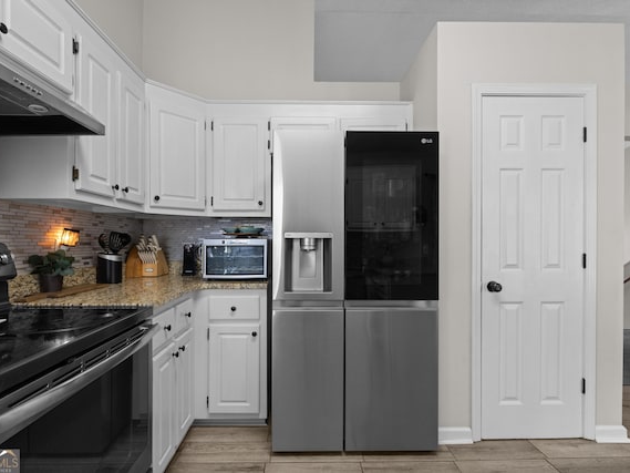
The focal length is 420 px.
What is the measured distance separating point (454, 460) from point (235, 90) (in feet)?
10.2

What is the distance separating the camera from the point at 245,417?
2783mm

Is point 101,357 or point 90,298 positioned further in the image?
point 90,298

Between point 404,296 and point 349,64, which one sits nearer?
point 404,296

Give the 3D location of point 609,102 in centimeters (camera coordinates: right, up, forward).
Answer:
(184, 84, 268)

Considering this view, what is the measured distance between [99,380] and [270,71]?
2.87 metres

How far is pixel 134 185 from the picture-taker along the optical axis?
263 centimetres

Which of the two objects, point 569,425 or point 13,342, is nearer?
point 13,342

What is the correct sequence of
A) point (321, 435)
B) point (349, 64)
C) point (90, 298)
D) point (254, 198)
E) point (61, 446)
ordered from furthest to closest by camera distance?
point (349, 64) > point (254, 198) > point (321, 435) > point (90, 298) > point (61, 446)

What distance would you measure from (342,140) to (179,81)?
184cm

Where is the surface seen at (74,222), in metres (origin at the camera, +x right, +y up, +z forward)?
(-1.52, 0.09, 2.62)

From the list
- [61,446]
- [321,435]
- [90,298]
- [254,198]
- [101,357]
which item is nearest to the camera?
[61,446]

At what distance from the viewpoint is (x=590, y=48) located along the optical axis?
2.67 m

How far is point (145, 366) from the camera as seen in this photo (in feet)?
5.99

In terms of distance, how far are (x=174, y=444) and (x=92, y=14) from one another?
2.66 m

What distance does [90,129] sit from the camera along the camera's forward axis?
1747 mm

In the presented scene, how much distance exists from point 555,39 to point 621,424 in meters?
2.47

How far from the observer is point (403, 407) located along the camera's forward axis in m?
2.43

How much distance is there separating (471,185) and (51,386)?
2.37m

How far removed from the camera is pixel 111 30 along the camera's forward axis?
2904 millimetres

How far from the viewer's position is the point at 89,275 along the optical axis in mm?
2713

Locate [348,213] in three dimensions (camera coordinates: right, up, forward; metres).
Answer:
(0.19, 0.14, 2.45)

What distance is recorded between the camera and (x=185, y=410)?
2.49 m
